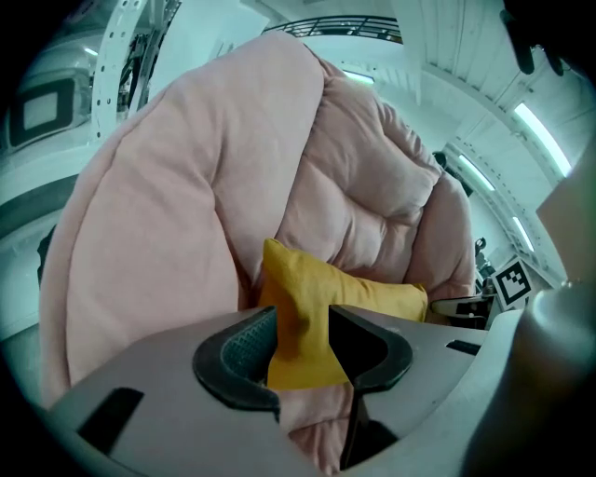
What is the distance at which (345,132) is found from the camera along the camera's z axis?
0.18 m

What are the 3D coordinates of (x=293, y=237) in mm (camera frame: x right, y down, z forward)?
(-12, -1, 212)

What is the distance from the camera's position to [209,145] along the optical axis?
0.269 ft

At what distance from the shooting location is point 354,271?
0.28m

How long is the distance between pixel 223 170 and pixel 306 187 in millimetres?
129

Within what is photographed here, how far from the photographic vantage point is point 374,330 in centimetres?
5.5

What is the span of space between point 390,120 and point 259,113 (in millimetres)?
236

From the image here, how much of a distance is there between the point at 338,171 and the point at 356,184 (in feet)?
0.14

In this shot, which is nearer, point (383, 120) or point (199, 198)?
point (199, 198)

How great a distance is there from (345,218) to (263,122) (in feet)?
0.62

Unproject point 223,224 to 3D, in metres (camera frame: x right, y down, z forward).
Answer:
(-0.073, -0.013, 0.121)

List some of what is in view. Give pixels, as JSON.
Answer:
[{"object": "cushion", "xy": [354, 293]}]

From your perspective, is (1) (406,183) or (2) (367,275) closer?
(1) (406,183)

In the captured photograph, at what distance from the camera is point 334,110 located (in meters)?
0.17

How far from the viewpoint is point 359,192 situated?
0.775 feet

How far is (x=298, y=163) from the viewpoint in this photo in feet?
0.62

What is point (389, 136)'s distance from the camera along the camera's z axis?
19.2 cm

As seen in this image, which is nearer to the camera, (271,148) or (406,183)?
(271,148)
